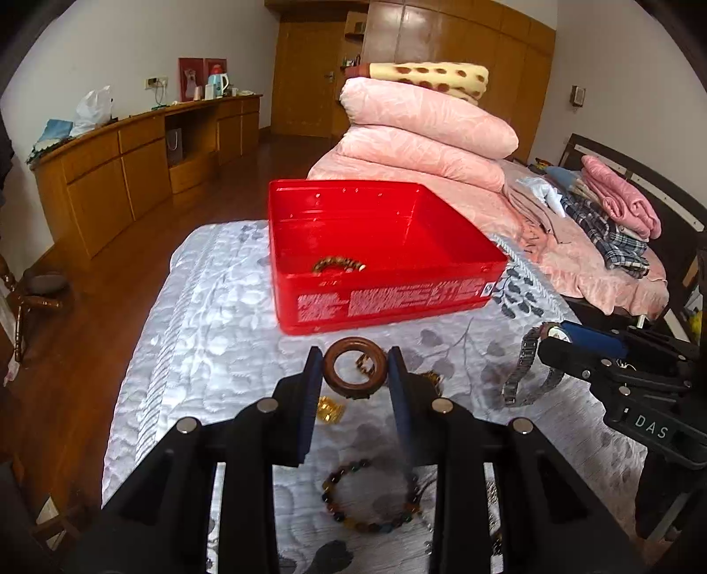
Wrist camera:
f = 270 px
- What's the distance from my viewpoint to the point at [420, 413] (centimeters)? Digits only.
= 7.6
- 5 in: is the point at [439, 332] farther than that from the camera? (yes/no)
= Yes.
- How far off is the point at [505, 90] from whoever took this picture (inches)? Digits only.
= 88.1
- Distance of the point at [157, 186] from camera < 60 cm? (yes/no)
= No.
